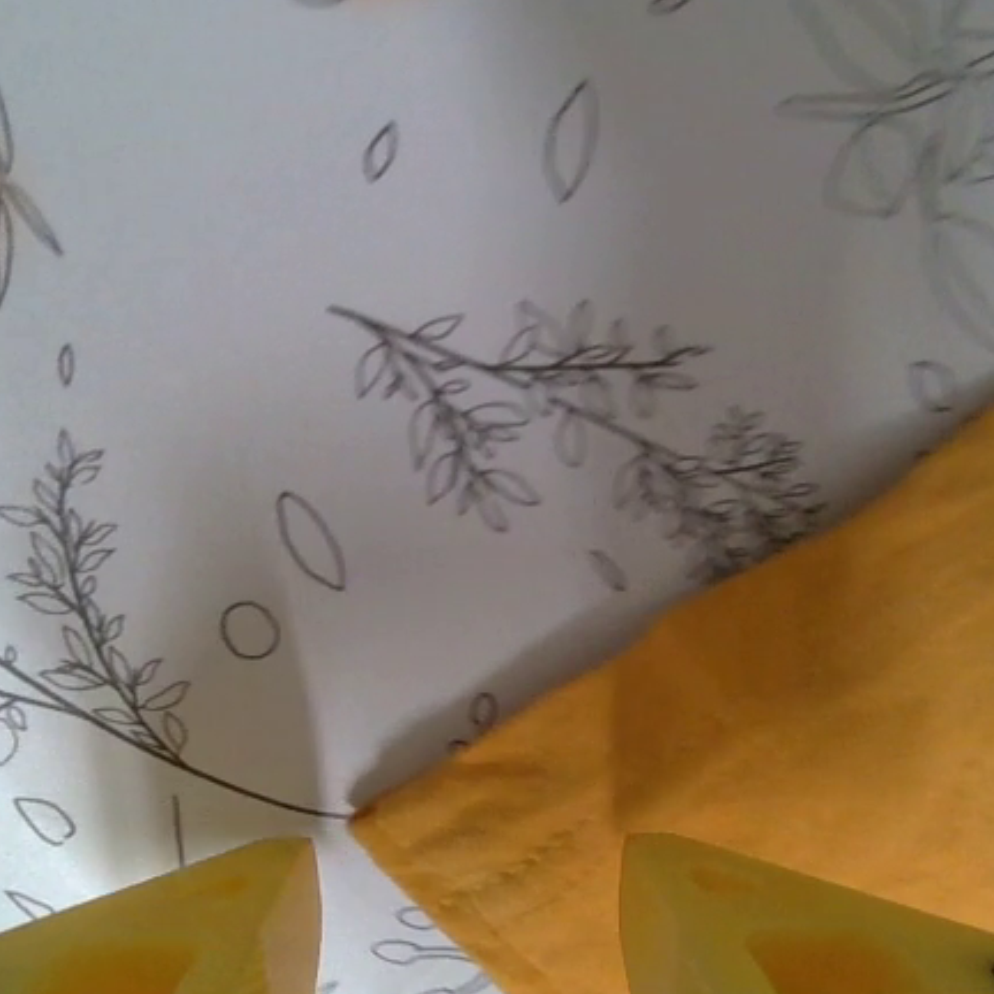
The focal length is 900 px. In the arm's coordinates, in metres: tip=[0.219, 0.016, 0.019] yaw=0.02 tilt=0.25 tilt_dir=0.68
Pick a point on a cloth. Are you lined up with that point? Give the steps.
Cloth: at (923, 712)
Going straight down, the gripper lands at: (454, 824)
Offset right in the image ≈ 0.057 m
Offset up in the image ≈ 0.009 m
Image right, in the arm's axes = (cos(yaw), sin(yaw)) = (cos(0.02), sin(0.02)) = (1.000, 0.020)
Image up, in the arm's axes = (-sin(yaw), cos(yaw)) = (-0.020, 1.000)
Move = offset right * image right + offset up * image up = 0.057 * (1.000, 0.020) + 0.009 * (-0.020, 1.000) = (0.057, 0.010) m
Target = tip + move = (0.219, 0.016) + (0.057, 0.010) = (0.276, 0.026) m
Distance to move = sqrt(0.057^2 + 0.010^2) = 0.058 m
Lined up (within 0.02 m)? 0.058 >= 0.02, so no
